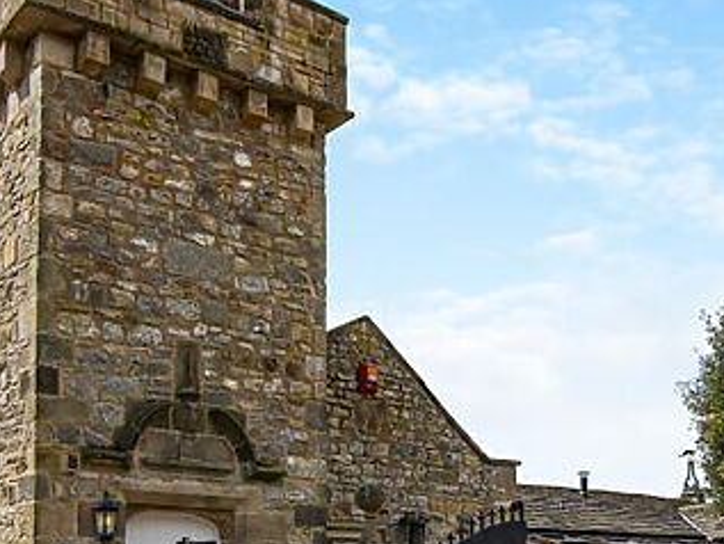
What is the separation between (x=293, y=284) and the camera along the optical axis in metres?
12.7

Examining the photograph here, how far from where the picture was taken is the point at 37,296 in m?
10.5

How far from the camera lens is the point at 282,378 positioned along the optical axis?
1226cm

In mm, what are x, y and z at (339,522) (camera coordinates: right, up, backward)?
(-277, -2996, -14218)

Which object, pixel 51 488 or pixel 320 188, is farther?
pixel 320 188

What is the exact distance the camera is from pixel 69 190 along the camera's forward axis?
1095cm

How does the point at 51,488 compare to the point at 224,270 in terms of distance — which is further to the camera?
the point at 224,270

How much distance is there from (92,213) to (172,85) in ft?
5.54

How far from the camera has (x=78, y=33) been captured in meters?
11.2

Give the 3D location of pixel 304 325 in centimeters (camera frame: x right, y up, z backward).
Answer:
(-61, -57, -1267)

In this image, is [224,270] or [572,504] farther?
[572,504]

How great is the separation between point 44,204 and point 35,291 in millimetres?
806

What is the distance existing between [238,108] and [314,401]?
10.3 feet

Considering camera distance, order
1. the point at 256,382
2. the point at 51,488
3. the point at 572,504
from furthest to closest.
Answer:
the point at 572,504
the point at 256,382
the point at 51,488

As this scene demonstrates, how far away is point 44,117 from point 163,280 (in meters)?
1.87

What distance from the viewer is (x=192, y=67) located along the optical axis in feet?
39.2

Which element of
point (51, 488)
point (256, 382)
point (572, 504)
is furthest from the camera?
point (572, 504)

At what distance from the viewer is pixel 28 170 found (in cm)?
1101

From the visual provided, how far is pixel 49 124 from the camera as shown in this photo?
1096 centimetres

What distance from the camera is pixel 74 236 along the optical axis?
35.8ft

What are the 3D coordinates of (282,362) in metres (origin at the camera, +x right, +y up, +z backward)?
(-0.83, -0.93, -12.30)

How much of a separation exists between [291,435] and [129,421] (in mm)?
1944

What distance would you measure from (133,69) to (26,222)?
1886 millimetres
